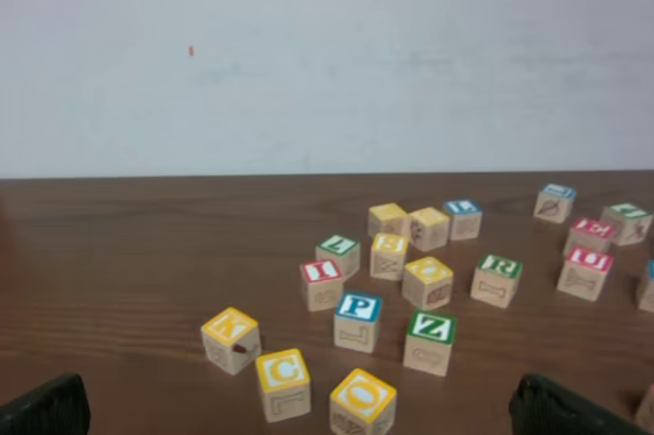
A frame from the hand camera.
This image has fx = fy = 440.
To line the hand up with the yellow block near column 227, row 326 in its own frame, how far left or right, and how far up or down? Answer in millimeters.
left: 48 mm, down: 120 mm
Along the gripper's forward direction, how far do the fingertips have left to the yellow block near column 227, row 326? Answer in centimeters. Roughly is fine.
19 cm
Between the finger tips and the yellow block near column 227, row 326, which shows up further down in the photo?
the finger tips
